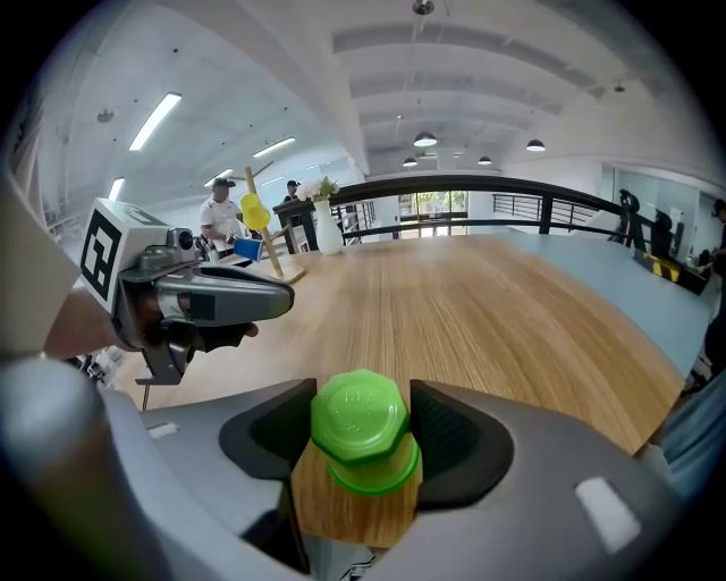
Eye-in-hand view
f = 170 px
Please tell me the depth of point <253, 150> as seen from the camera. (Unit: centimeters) approximately 367.8 centimeters
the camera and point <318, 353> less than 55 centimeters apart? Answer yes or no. yes
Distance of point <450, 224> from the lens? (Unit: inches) approximately 31.5 inches
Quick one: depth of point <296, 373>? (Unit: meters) approximately 0.199 meters
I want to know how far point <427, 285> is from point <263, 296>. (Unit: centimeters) approximately 30.5 centimeters
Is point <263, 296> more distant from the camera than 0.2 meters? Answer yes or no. no
